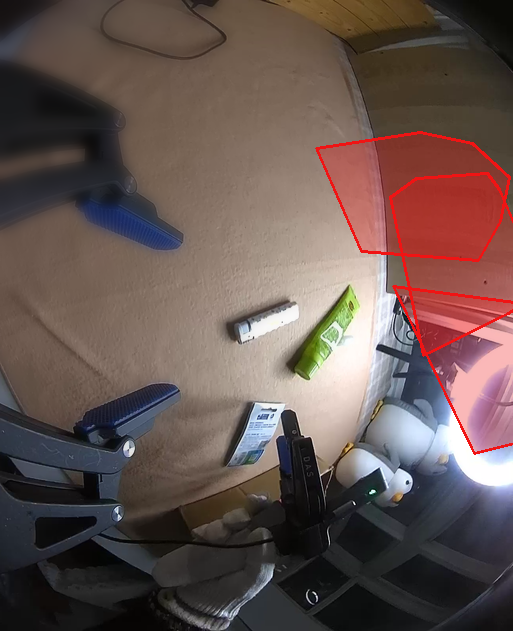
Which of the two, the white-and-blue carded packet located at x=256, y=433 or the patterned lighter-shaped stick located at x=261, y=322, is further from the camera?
white-and-blue carded packet
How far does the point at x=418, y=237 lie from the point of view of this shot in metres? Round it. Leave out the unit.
0.34
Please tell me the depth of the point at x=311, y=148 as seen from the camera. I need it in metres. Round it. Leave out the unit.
0.25
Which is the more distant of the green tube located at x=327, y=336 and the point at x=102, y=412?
green tube located at x=327, y=336
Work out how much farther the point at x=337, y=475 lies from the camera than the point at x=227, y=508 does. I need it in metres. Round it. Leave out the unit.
0.21
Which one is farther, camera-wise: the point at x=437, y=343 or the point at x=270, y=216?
point at x=437, y=343
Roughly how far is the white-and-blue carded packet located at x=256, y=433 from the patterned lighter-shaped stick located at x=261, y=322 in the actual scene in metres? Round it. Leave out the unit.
0.15
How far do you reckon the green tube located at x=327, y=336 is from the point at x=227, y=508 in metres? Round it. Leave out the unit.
0.29
